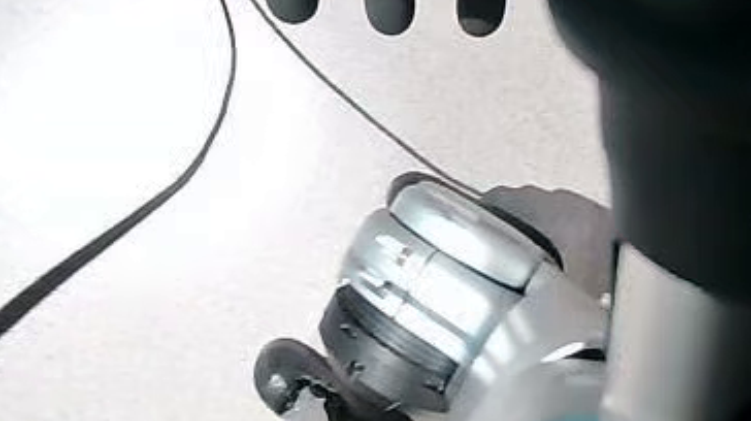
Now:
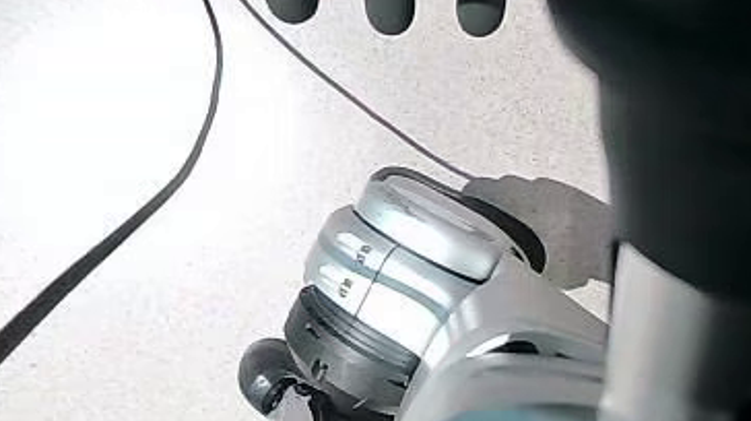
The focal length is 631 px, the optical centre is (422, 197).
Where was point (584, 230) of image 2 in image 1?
[603, 243]
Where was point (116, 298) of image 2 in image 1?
[134, 292]
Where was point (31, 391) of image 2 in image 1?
[45, 381]
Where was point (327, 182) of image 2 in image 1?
[338, 184]
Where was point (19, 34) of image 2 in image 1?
[50, 26]
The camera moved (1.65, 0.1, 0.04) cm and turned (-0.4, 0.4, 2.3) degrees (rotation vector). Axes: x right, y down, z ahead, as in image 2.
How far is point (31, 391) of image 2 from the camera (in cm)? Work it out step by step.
Match in image 1: (45, 381)
Lens distortion: too large to triangulate
Estimated depth ~ 65.3 cm
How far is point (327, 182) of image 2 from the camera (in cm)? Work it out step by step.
Match in image 1: (338, 184)
Lens distortion: small
With the camera's turn undone = (338, 184) rotated by (0.4, -0.4, -2.3) degrees = (333, 183)
Disparity in x = 333 - 327 = 6 px, too small to triangulate
Estimated depth ~ 65.7 cm
